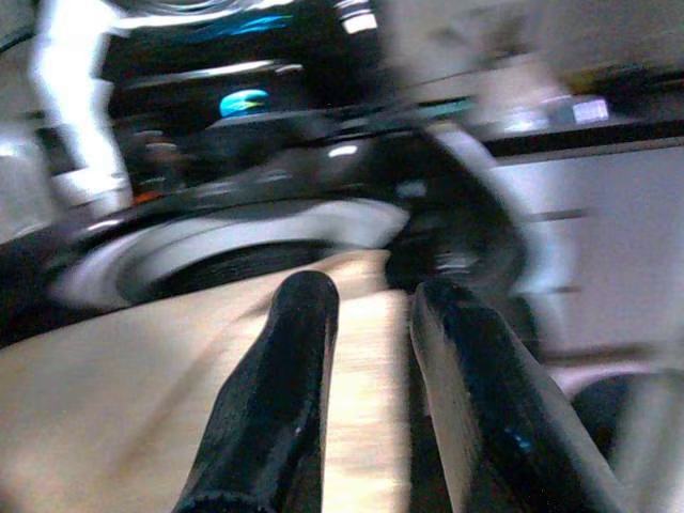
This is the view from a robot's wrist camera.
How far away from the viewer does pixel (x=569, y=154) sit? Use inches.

Approx. 35.0 inches

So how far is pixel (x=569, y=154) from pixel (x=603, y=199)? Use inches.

Approx. 4.8 inches

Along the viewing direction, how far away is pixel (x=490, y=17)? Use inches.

Approx. 42.8 inches

